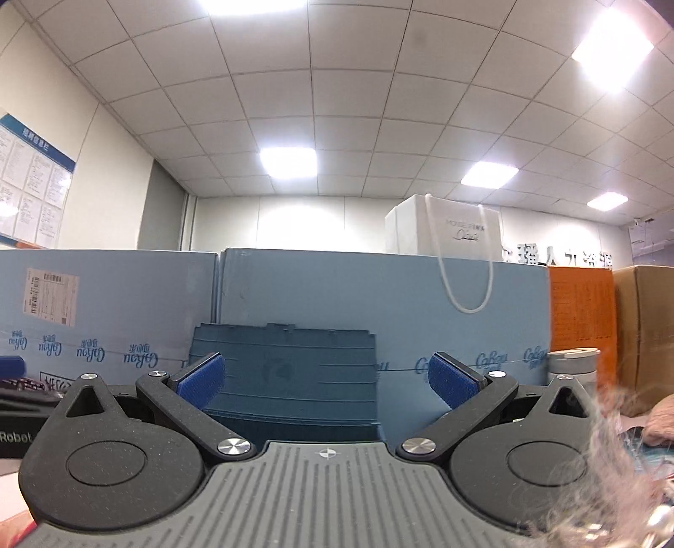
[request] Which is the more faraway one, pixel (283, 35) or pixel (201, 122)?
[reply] Pixel (201, 122)
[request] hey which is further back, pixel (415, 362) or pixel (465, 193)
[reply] Pixel (465, 193)
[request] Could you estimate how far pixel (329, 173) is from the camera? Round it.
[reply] 3.6 m
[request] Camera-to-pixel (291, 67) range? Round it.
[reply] 1.9 m
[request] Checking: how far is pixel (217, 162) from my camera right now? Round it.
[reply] 3.3 m
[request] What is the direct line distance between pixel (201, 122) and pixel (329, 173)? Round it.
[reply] 1.6 m
